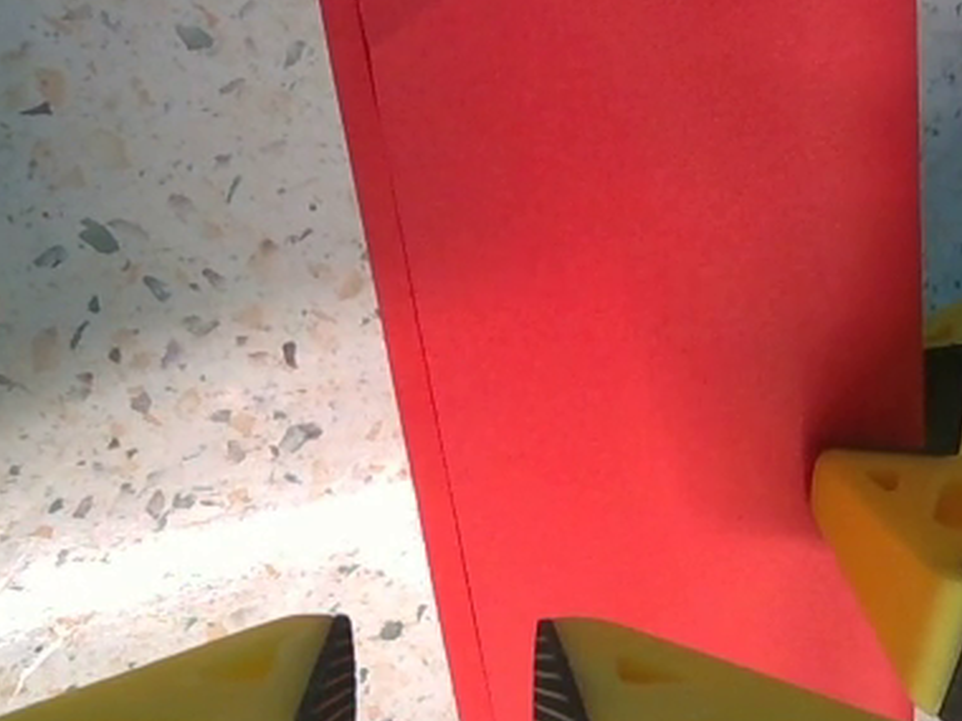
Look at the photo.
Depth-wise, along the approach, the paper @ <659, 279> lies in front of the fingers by 0.073 meters.
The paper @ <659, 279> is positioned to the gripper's right.
